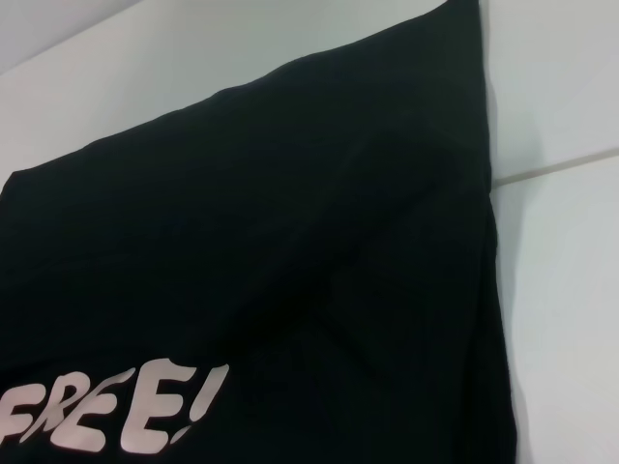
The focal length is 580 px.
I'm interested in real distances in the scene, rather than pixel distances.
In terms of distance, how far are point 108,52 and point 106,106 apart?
171 mm

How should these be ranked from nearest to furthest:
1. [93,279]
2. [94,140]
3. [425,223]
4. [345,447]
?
[345,447] → [425,223] → [93,279] → [94,140]

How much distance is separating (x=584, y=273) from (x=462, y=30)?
0.23m

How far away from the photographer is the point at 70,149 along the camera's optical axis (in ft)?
2.17

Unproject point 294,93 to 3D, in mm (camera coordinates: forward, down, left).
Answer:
(485, -116, 18)

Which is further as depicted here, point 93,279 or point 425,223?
point 93,279

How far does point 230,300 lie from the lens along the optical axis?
356 millimetres

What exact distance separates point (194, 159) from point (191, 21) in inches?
12.97

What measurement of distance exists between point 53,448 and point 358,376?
18.9 centimetres

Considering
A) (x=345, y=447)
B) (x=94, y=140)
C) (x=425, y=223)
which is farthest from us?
(x=94, y=140)

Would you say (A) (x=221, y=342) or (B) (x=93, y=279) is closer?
(A) (x=221, y=342)

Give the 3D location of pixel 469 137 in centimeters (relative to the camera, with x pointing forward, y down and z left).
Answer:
(34.9, -5.7, -9.1)

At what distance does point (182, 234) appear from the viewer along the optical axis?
42.4cm

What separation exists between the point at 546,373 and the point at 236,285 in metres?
0.19

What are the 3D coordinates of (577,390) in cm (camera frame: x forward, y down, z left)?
(24.0, 6.3, -10.6)

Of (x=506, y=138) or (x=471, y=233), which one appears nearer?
(x=471, y=233)

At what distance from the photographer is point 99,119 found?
676 mm

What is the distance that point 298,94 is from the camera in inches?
18.95

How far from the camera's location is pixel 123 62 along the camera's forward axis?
767 millimetres

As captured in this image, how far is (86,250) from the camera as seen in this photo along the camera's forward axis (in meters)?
0.47

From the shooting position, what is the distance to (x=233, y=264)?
0.38 meters

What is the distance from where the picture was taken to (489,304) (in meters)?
0.28

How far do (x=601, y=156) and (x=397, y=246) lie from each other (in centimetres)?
11.6
